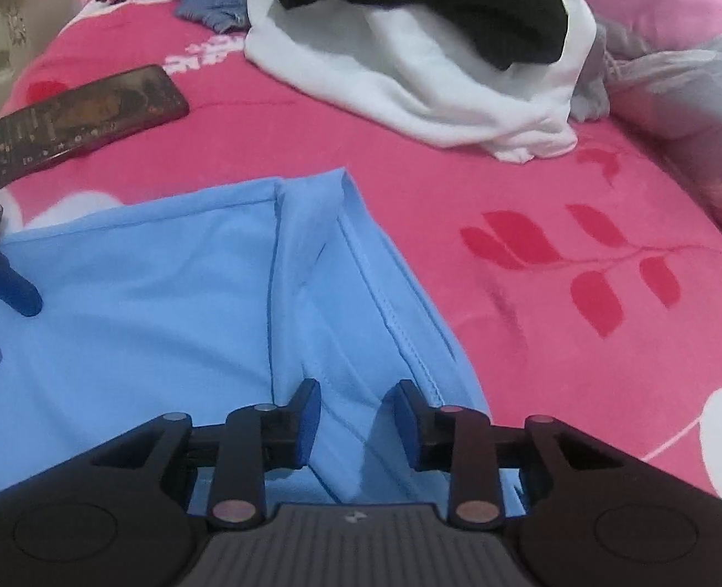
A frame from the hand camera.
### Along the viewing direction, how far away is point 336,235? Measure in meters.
0.204

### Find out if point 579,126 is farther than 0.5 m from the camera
Nope.

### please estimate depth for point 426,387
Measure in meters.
0.167

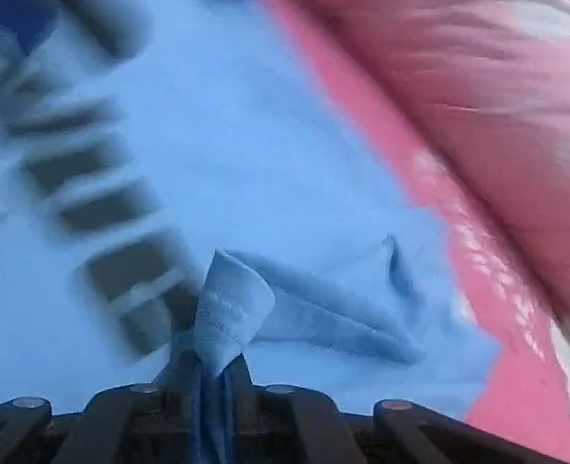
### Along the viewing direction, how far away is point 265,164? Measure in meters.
0.261

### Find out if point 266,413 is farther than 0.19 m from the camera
Nope.

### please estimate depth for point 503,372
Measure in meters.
0.343

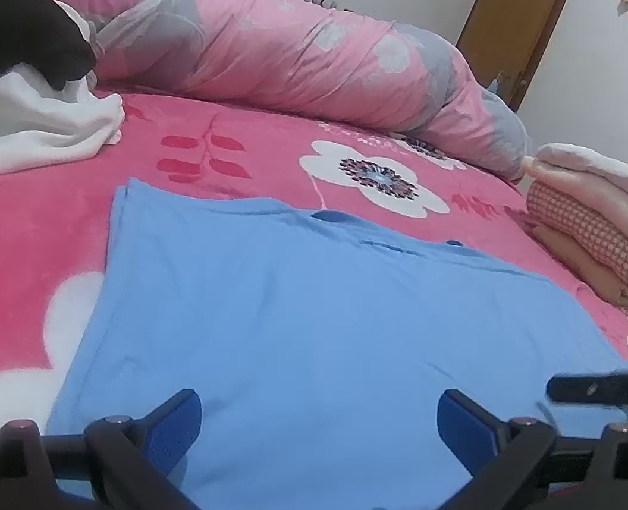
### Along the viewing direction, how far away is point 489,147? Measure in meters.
1.098

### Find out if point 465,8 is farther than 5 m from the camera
Nope.

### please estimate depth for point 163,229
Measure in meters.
0.284

